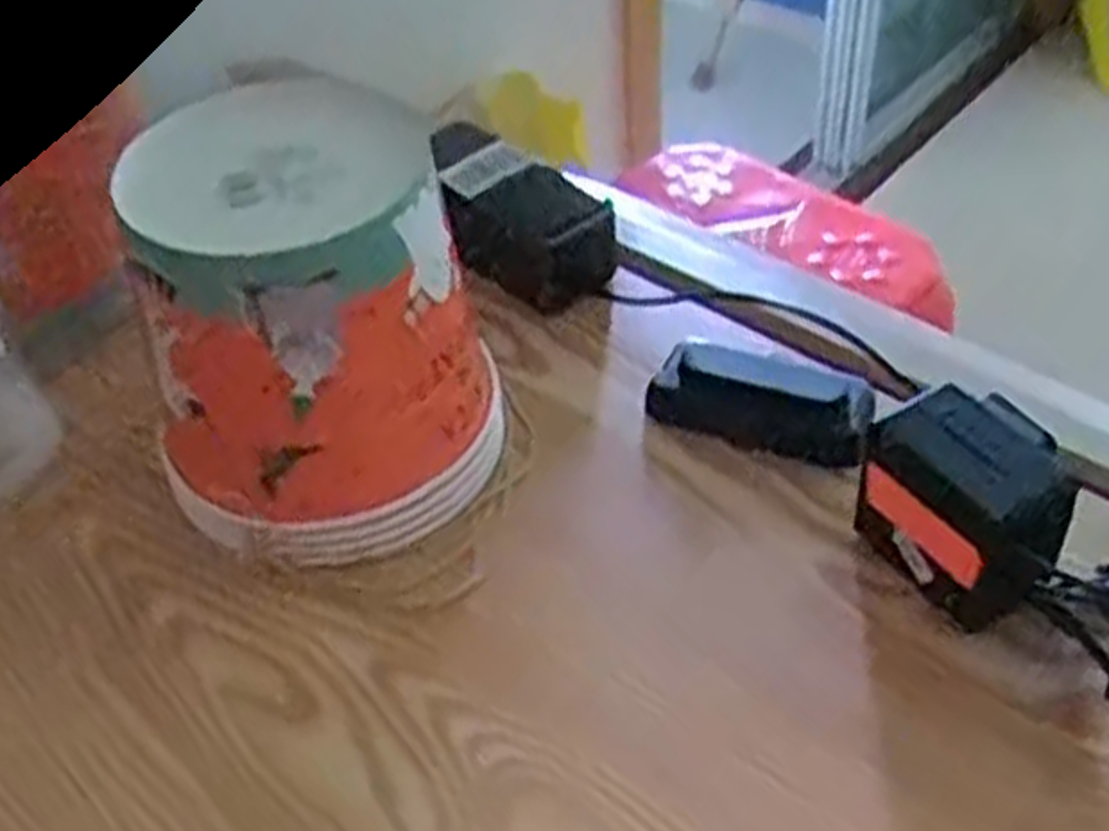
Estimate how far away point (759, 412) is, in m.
0.629
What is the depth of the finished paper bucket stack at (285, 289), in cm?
58.6
